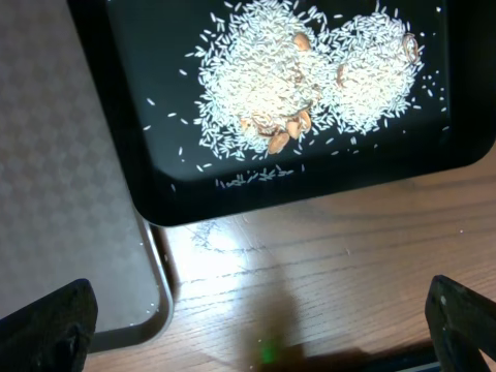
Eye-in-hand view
In end-effector coordinates, the vertical delta from the gripper's pointing axis to the black tray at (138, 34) is 6.9 cm up.
Along the gripper's pointing direction, the black tray lies ahead of the fingertips by 19.9 cm.
